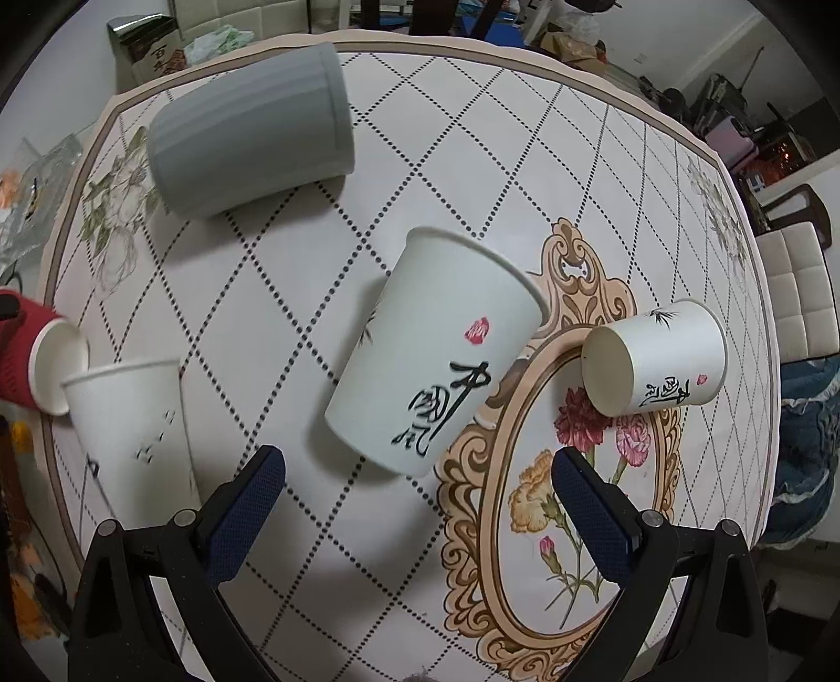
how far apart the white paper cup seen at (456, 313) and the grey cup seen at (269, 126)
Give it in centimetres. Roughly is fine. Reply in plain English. The segment joining the white paper cup seen at (456, 313) and the grey cup seen at (269, 126) has a length of 12 cm.
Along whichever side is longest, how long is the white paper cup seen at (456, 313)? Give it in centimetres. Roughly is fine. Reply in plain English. Based on the photo, the length of the white paper cup seen at (456, 313) is estimated at 9 cm.
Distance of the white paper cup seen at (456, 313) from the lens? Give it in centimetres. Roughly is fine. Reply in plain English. The distance between the lens and the white paper cup seen at (456, 313) is 11 cm.
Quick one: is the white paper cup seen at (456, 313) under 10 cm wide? yes
